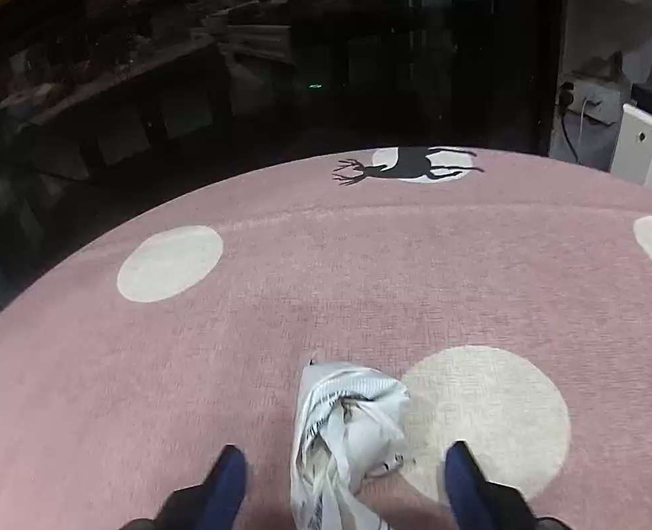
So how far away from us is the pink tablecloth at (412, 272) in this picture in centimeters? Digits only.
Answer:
19.9
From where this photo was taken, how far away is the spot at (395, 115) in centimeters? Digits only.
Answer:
108.4
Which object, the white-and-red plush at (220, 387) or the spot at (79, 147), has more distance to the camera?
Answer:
Not visible
